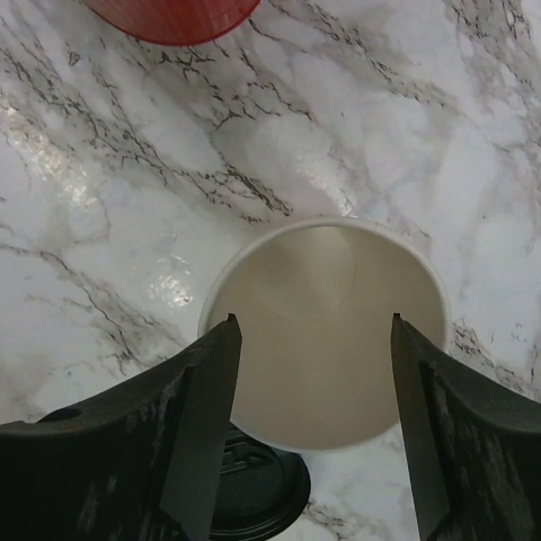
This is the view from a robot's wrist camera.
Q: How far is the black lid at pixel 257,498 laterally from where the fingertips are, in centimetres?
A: The lateral offset of the black lid at pixel 257,498 from the gripper fingertips is 4.3 centimetres left.
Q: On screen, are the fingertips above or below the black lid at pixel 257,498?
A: The fingertips appear above the black lid at pixel 257,498 in the picture.
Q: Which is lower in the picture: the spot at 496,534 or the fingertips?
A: In the picture, the spot at 496,534 appears lower than the fingertips.
